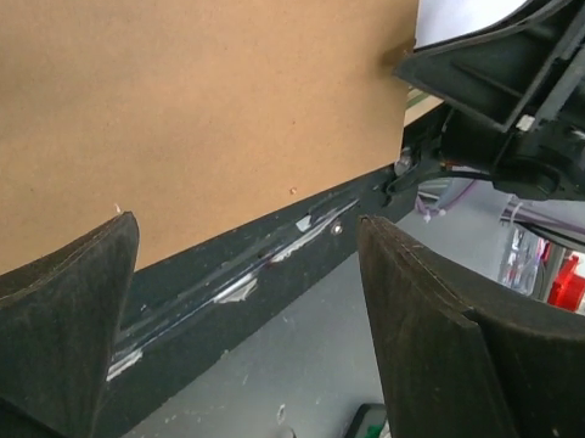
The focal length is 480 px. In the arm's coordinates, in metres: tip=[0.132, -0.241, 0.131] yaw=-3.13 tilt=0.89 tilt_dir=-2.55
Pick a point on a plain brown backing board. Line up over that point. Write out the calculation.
Plain brown backing board: at (150, 43)
Going straight down, the gripper lands at: (80, 135)
Offset right in the picture ≈ 0.041 m
Offset up in the picture ≈ 0.038 m
Picture right, in the arm's axes = (cos(yaw), sin(yaw)) = (cos(-3.13), sin(-3.13)) = (-1.000, -0.012)
Picture up, in the arm's axes = (-sin(yaw), cos(yaw)) = (0.012, -1.000)
Move = offset right * picture right + offset up * picture up = 0.041 * (-1.000, -0.012) + 0.038 * (0.012, -1.000) = (-0.041, -0.038) m
New position = tip + move = (0.132, -0.241) + (-0.041, -0.038) = (0.091, -0.279) m
Length of the move = sqrt((-0.041)^2 + (-0.038)^2) = 0.056 m
Lined up already (within 0.02 m)? 0.056 >= 0.02, so no
